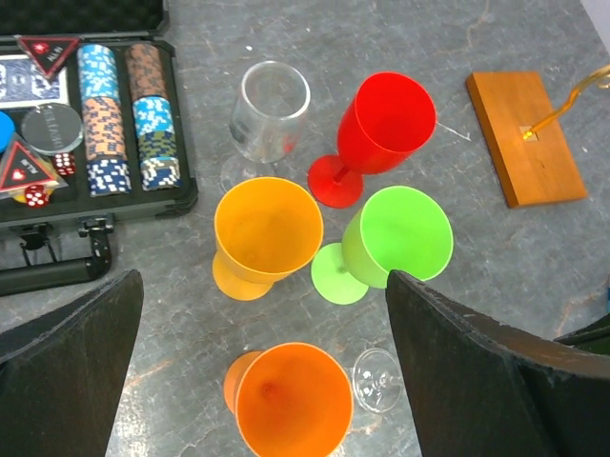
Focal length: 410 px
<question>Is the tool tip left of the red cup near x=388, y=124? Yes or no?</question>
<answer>yes</answer>
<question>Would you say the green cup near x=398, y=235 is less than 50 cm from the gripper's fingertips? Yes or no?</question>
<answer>yes</answer>
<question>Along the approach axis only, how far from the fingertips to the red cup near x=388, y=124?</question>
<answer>28.0 cm</answer>
